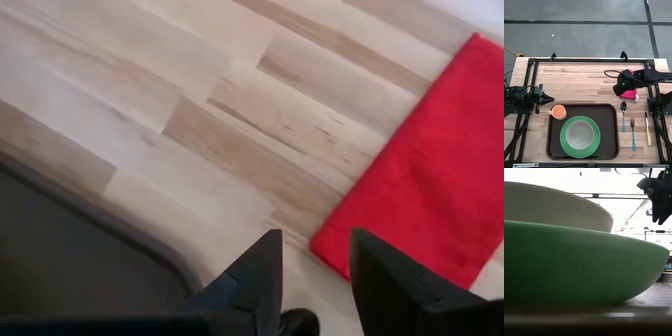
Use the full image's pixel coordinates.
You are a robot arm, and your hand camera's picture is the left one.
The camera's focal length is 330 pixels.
gripper pushed 70 millimetres where it points... still short of the folded red napkin @ (460, 162)? Return a boolean.
Answer: True
I'm aiming for the folded red napkin @ (460, 162): left or right from here? Reply in plain English.
Answer: That's right.
